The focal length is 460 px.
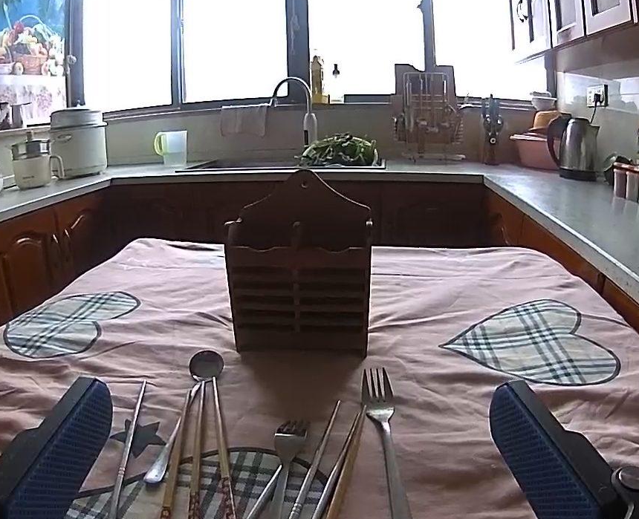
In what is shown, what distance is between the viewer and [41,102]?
80.89 inches

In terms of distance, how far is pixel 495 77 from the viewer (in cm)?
205.6

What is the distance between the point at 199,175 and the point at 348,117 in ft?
2.58

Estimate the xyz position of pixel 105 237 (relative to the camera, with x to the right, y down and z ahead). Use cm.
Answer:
(-85.1, -8.6, 168.0)

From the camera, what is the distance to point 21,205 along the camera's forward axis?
1200mm

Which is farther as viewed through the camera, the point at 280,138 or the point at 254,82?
the point at 254,82

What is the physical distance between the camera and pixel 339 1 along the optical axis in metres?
2.08

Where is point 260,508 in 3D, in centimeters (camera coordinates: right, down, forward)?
(-3.7, 16.4, 26.8)

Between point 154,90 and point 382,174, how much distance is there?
1519mm

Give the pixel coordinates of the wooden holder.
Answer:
[298, 287]

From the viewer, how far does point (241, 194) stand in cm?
163.1

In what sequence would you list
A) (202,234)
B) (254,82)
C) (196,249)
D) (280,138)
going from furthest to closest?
(254,82), (280,138), (202,234), (196,249)

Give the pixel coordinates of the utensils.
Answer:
(262, 498)

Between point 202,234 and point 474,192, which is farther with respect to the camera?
point 202,234

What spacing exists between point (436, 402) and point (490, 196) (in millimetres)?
1162

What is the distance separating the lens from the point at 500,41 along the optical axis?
77.88 inches

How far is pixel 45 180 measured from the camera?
5.116 feet

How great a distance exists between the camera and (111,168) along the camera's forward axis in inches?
81.79

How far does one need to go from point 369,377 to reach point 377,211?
1.22 metres
